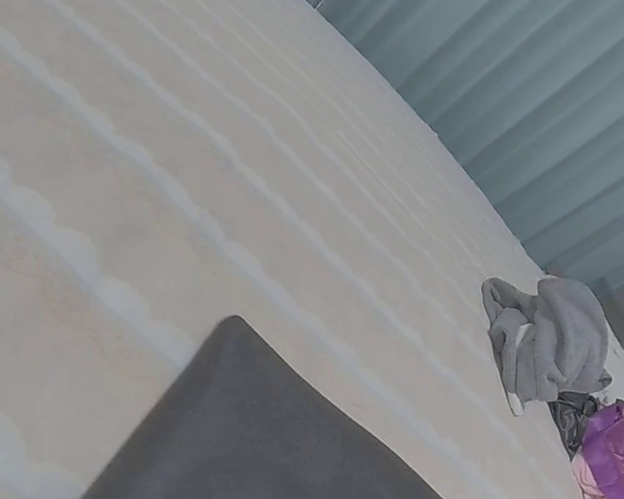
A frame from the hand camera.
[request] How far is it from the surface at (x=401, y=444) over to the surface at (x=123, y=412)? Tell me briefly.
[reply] approx 0.170 metres
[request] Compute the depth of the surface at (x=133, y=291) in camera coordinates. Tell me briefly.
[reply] The depth is 0.164 metres.
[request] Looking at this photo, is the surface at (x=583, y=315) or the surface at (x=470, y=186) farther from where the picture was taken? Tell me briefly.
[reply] the surface at (x=470, y=186)
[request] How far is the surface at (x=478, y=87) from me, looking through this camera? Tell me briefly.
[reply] I'd say 1.412 metres.
